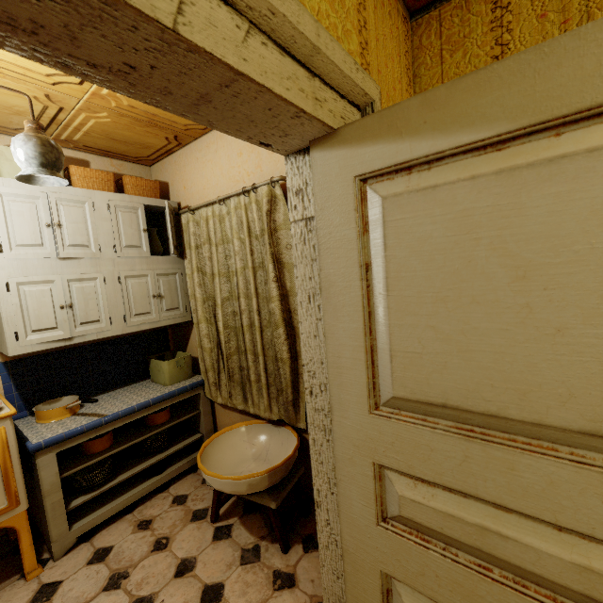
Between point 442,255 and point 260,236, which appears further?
point 260,236

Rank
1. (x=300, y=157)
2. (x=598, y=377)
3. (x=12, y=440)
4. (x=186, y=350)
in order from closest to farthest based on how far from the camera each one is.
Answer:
1. (x=598, y=377)
2. (x=300, y=157)
3. (x=12, y=440)
4. (x=186, y=350)

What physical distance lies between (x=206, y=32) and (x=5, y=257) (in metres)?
2.18

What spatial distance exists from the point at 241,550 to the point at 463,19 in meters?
3.11

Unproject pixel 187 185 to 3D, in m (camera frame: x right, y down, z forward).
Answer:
(-1.03, -1.05, 2.73)

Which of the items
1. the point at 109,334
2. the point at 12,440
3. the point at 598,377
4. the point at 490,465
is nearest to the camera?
the point at 598,377

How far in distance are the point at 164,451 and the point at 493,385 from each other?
9.06 feet

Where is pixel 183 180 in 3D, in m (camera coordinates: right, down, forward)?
(-1.09, -1.11, 2.77)

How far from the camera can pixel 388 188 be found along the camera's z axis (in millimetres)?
794

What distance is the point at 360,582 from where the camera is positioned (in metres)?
1.01

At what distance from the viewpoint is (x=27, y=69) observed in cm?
161

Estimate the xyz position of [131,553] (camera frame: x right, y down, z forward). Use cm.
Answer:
(-111, 165, 197)

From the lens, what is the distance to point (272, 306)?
2.06 m

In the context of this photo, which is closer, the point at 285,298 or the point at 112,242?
the point at 285,298

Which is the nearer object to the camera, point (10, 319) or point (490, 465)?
point (490, 465)

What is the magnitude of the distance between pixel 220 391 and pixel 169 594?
129 cm

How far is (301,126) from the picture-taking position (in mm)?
817

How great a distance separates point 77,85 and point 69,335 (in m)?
1.58

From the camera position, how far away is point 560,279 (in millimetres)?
603

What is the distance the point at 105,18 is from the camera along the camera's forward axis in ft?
1.44

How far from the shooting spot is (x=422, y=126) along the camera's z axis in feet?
2.35

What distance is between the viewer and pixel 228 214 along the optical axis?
7.75ft

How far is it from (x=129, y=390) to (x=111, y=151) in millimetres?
2122
